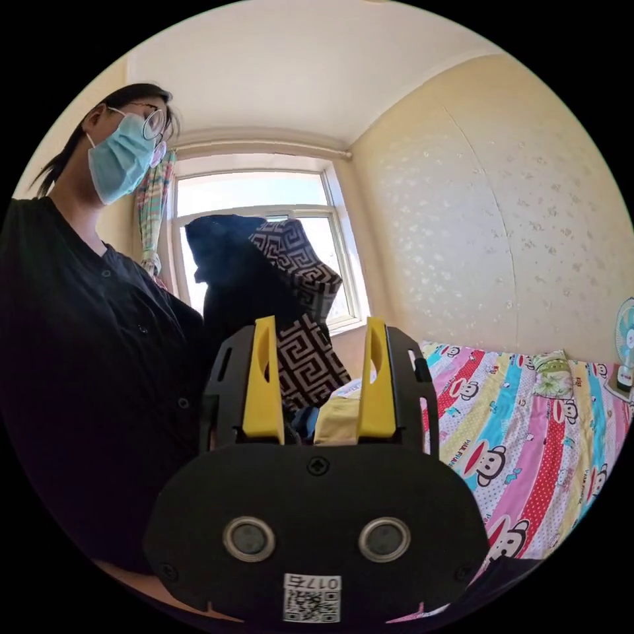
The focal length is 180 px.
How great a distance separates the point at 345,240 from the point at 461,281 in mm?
1294

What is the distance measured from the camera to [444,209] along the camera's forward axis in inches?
43.87

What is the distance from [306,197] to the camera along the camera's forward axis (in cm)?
193.0

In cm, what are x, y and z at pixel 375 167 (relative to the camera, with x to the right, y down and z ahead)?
(61.9, -167.7, 153.0)

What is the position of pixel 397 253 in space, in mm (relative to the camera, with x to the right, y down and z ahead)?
(801, -703, 1704)

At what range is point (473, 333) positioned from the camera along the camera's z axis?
3.838 ft

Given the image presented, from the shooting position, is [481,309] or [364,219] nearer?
[481,309]

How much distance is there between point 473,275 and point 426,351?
29.33 inches

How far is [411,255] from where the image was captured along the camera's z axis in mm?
1563

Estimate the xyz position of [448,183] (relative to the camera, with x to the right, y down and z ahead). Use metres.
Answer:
(1.017, -1.086, 0.986)

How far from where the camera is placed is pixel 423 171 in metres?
1.115

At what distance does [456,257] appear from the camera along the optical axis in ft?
3.833

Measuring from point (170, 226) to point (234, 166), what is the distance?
98.0 centimetres

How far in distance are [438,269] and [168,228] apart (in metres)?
2.477

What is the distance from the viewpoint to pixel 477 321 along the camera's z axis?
44.41 inches

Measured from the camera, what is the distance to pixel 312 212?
1.928 meters

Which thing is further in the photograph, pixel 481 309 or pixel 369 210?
pixel 369 210

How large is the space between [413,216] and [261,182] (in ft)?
5.540

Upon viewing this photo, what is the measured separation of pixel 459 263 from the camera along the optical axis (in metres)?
1.153

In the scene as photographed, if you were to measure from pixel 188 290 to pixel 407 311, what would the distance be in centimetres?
214.9

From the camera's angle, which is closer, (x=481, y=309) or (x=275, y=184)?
(x=481, y=309)
